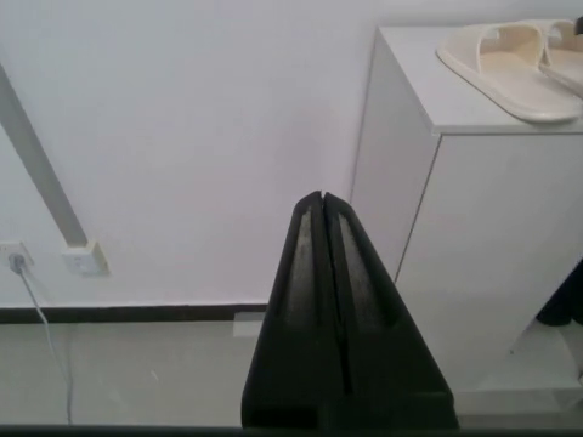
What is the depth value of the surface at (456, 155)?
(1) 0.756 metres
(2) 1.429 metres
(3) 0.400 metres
(3) 0.400 metres
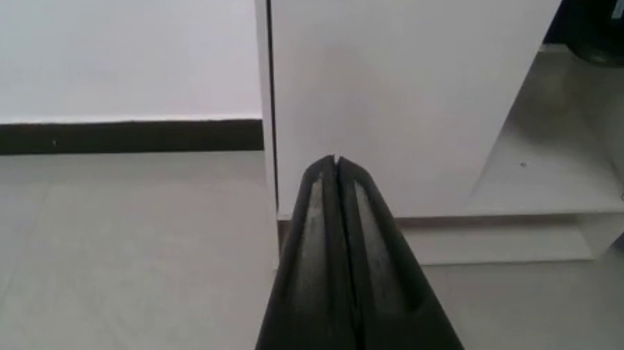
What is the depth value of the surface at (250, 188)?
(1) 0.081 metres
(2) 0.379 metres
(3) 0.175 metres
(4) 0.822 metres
(4) 0.822 metres
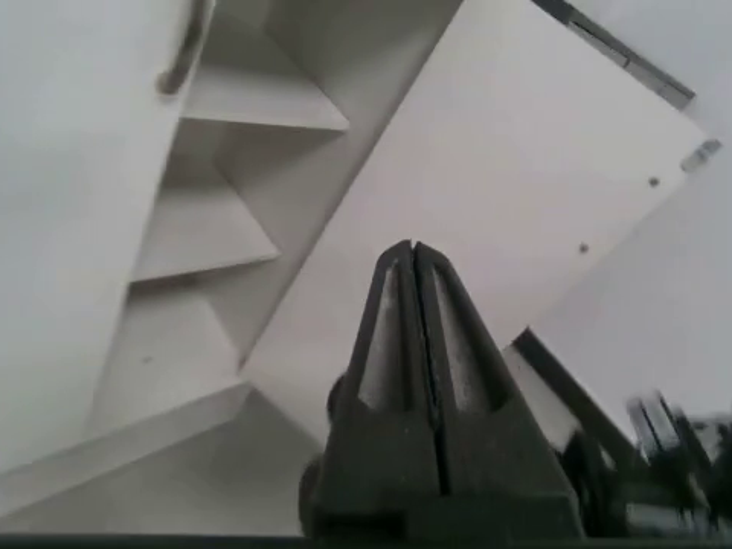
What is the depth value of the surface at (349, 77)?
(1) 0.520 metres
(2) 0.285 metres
(1) 0.520 metres
